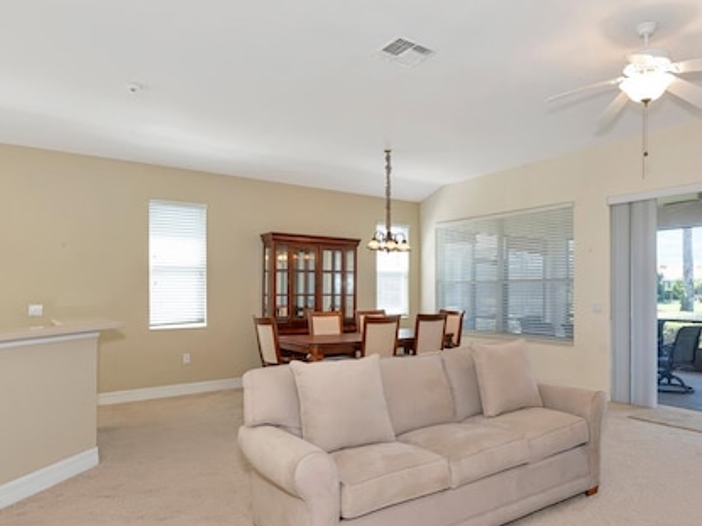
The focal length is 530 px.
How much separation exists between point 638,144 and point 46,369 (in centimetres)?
565

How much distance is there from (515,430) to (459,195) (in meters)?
5.47

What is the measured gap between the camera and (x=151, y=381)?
6.53 metres

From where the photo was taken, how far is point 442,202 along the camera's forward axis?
27.1 feet

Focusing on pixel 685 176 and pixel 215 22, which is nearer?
pixel 215 22

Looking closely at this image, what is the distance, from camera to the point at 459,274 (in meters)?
7.90

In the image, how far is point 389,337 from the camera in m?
5.15

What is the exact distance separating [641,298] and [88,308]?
608cm

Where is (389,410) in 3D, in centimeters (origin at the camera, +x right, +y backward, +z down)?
(23, -300, 86)

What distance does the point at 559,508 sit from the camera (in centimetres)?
285

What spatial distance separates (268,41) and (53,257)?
12.5 ft

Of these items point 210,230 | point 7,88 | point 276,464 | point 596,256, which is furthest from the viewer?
point 210,230

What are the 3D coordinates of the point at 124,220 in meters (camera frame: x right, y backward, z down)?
(-2.56, -6.52, -0.46)

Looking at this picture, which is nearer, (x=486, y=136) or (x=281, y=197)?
(x=486, y=136)

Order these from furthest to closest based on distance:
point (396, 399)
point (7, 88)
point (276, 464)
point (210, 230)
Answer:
point (210, 230), point (7, 88), point (396, 399), point (276, 464)

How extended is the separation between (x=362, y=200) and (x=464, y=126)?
3.04m

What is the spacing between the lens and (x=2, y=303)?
19.2 feet

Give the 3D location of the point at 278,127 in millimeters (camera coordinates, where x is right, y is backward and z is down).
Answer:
(-695, -5554, -1346)

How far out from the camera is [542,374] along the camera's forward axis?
632cm

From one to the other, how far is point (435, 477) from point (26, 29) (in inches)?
146

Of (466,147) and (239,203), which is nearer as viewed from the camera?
(466,147)

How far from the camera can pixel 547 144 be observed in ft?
19.2

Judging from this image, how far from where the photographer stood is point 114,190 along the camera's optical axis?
6.48 m
